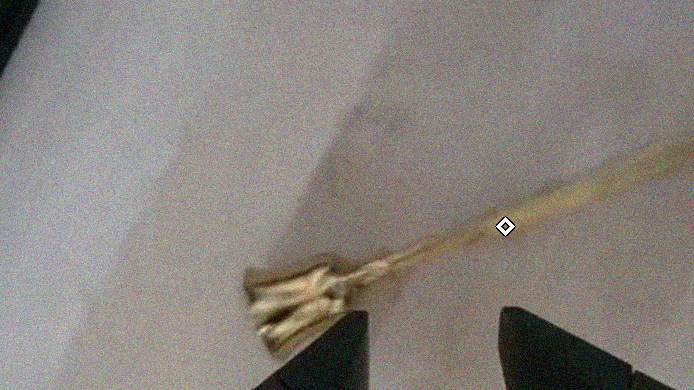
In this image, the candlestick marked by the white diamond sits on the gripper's right.
